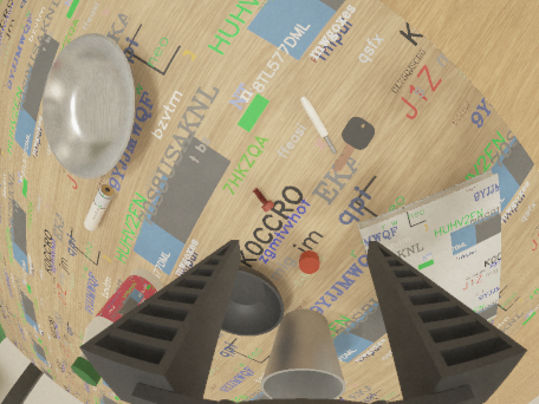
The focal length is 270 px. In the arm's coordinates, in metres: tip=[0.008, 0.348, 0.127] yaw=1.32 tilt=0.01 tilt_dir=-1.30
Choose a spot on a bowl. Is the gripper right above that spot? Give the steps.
Bowl: pixel (253, 305)
Where the gripper would land: (305, 188)
Gap right in the picture ≈ -0.058 m
Gap up in the picture ≈ -0.142 m
Picture right, in the arm's axes = (cos(yaw), sin(yaw)) = (cos(1.32), sin(1.32)) = (0.248, 0.969)
Picture up, in the arm's axes = (-sin(yaw), cos(yaw)) = (-0.969, 0.248)
Move = gap right × picture right + gap up × picture up = -0.058 × (0.248, 0.969) + (-0.142) × (-0.969, 0.248) = (0.123, -0.091) m
New position = tip + move = (0.008, 0.348) + (0.123, -0.091) = (0.131, 0.257) m
Distance to move = √(0.123² + (-0.091)²) = 0.153 m
Lined up (within 0.02 m)? 0.153 ≥ 0.02, so no
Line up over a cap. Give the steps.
Cap: pixel (309, 262)
Where the gripper would land: (305, 188)
Gap right in the picture ≈ 0.005 m
Gap up in the picture ≈ -0.073 m
Picture right, in the arm's axes = (cos(yaw), sin(yaw)) = (cos(1.32), sin(1.32)) = (0.248, 0.969)
Picture up, in the arm's axes = (-sin(yaw), cos(yaw)) = (-0.969, 0.248)
Move = gap right × picture right + gap up × picture up = 0.005 × (0.248, 0.969) + (-0.073) × (-0.969, 0.248) = (0.072, -0.013) m
New position = tip + move = (0.008, 0.348) + (0.072, -0.013) = (0.080, 0.335) m
Distance to move = √(0.072² + (-0.013)²) = 0.073 m
Already lined up (within 0.02 m)? 0.073 ≥ 0.02, so no
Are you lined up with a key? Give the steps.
Key: pixel (355, 139)
Where the gripper would land: (305, 188)
Gap right in the picture ≈ 0.044 m
Gap up in the picture ≈ 0.046 m
Picture right, in the arm's axes = (cos(yaw), sin(yaw)) = (cos(1.32), sin(1.32)) = (0.248, 0.969)
Picture up, in the arm's axes = (-sin(yaw), cos(yaw)) = (-0.969, 0.248)
Move = gap right × picture right + gap up × picture up = 0.044 × (0.248, 0.969) + 0.046 × (-0.969, 0.248) = (-0.034, 0.054) m
New position = tip + move = (0.008, 0.348) + (-0.034, 0.054) = (-0.026, 0.402) m
Distance to move = √((-0.034)² + 0.054²) = 0.064 m
Lined up (within 0.02 m)? 0.064 ≥ 0.02, so no
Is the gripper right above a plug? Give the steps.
Plug: pixel (317, 122)
Where the gripper would land: (305, 188)
Gap right in the picture ≈ 0.010 m
Gap up in the picture ≈ 0.061 m
Picture right, in the arm's axes = (cos(yaw), sin(yaw)) = (cos(1.32), sin(1.32)) = (0.248, 0.969)
Picture up, in the arm's axes = (-sin(yaw), cos(yaw)) = (-0.969, 0.248)
Move = gap right × picture right + gap up × picture up = 0.010 × (0.248, 0.969) + 0.061 × (-0.969, 0.248) = (-0.057, 0.025) m
New position = tip + move = (0.008, 0.348) + (-0.057, 0.025) = (-0.049, 0.373) m
Distance to move = √((-0.057)² + 0.025²) = 0.062 m
Lined up (within 0.02 m)? 0.062 ≥ 0.02, so no
